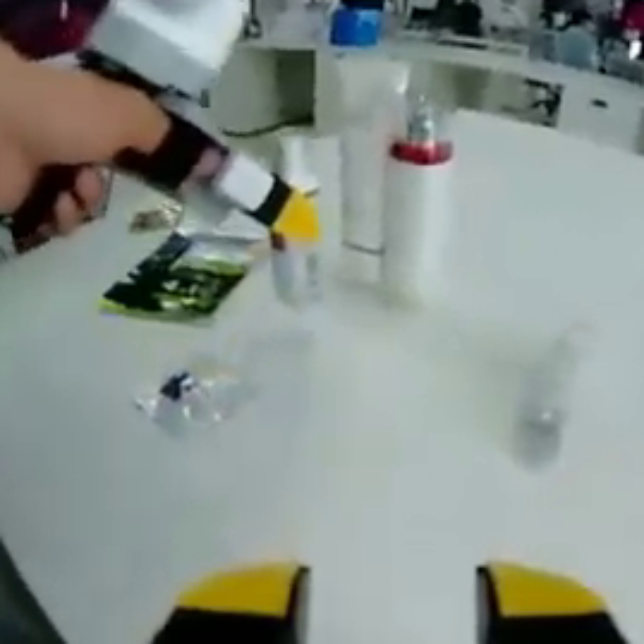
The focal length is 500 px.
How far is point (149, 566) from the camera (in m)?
0.208
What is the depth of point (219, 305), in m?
0.386
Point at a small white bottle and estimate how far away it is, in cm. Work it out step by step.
Pixel: (417, 175)
Endpoints: (383, 199), (450, 203)
Apparent size = sqrt((450 - 383)**2 + (203 - 199)**2) = 67 px
True size ~ 4.9 cm
Depth = focal length * true size / apparent size = 500 * 4.9 / 67 = 36.6 cm
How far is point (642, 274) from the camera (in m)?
0.473
